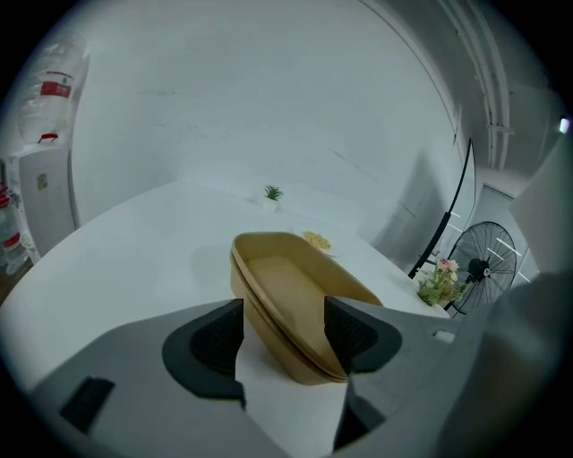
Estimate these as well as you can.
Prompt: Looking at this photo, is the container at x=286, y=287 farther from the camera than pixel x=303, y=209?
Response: No.

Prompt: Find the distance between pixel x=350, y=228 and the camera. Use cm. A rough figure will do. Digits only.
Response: 75

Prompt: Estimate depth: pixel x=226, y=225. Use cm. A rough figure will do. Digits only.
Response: 28

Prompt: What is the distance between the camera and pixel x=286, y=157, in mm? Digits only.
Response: 496

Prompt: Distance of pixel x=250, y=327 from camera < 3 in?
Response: No.

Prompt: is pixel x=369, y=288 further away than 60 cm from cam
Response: No.

